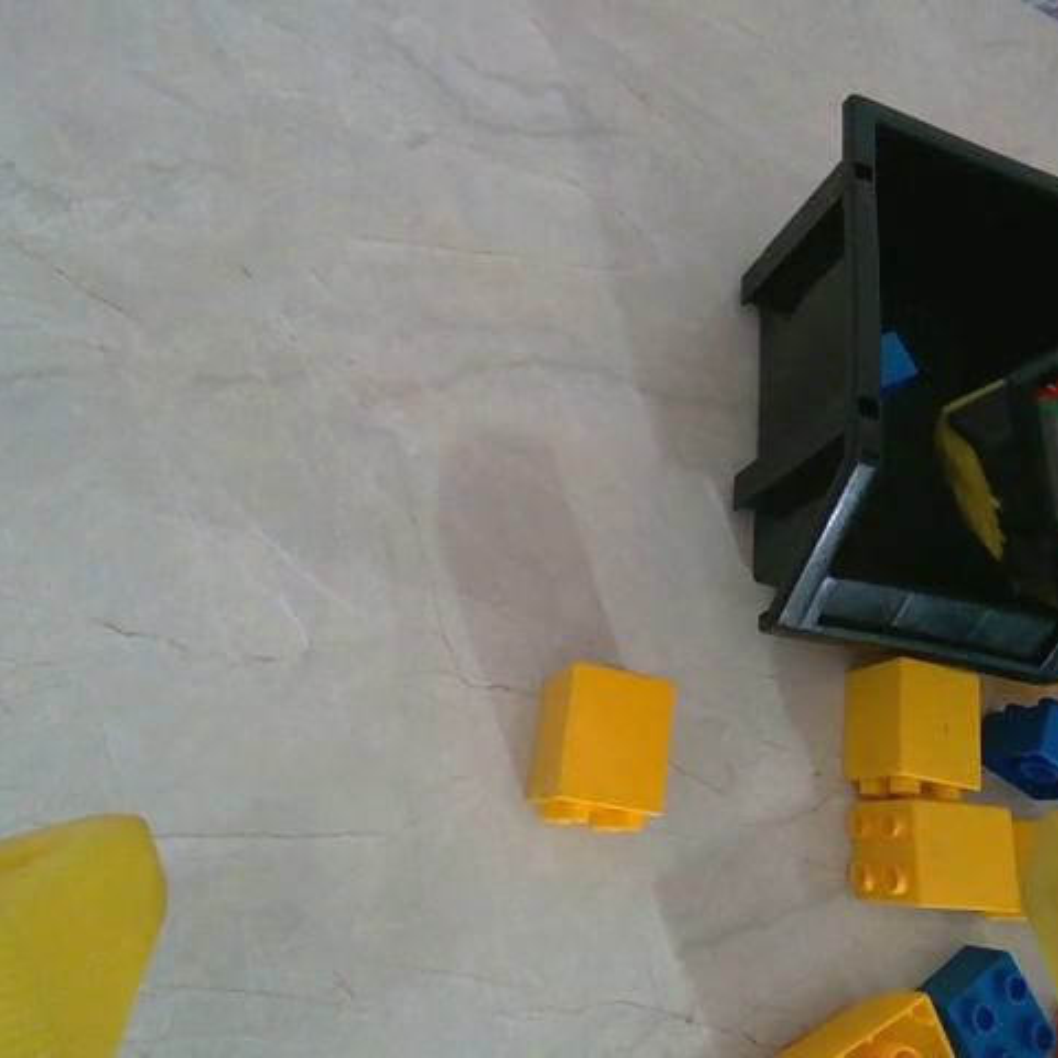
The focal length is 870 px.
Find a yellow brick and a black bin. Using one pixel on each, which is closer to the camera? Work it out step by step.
Yellow brick: pixel (600, 746), depth ≈ 24.2 cm
Black bin: pixel (818, 375), depth ≈ 28.6 cm
Compare the depths: 24.2 < 28.6
Closer to the camera: yellow brick
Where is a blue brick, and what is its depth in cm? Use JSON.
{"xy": [898, 360], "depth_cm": 32.5}
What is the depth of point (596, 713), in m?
0.245
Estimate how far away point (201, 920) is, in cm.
22.4
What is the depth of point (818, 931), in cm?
27.9
